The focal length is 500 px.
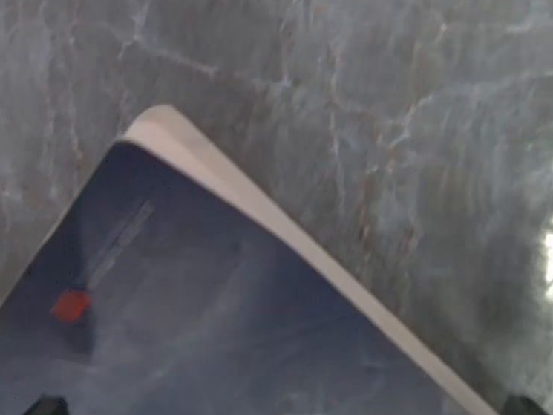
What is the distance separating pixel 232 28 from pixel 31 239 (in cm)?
7.6

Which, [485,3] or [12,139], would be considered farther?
[12,139]

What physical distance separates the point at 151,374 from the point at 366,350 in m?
0.051

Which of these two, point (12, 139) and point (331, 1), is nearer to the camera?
point (331, 1)

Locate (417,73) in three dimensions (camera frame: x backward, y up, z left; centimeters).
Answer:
(-10.5, 2.8, -3.0)

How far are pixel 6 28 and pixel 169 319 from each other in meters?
0.079

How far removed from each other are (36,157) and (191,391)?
0.067 metres

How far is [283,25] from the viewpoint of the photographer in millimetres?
108

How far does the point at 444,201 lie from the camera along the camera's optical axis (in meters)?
0.110

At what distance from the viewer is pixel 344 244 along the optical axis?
0.117 meters

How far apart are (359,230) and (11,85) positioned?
0.307 feet

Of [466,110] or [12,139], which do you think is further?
[12,139]

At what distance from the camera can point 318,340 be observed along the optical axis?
0.117 m

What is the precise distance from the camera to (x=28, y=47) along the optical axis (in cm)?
12.2

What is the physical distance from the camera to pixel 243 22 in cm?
11.0

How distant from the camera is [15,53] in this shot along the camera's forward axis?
123 millimetres

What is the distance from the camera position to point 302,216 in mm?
118

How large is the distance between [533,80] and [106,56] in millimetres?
97

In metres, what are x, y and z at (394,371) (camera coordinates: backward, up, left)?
(-0.113, -0.032, -0.026)

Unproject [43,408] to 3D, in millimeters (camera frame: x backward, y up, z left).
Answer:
(-92, -32, 40)

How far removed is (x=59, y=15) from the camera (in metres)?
0.118
